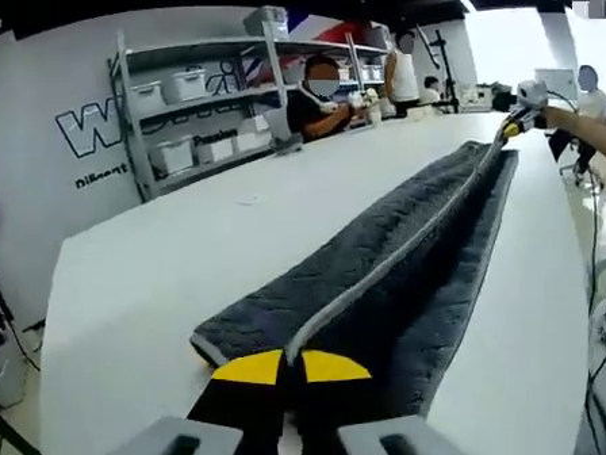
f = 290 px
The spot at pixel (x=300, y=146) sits 125 centimeters from the camera.
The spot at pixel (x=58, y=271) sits 47 centimeters from the camera.
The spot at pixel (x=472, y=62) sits 437 centimeters from the camera.
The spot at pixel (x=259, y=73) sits 315 centimeters from the camera.
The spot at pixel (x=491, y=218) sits 28 centimeters from the camera.
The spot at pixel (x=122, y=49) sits 153 centimeters from the camera.
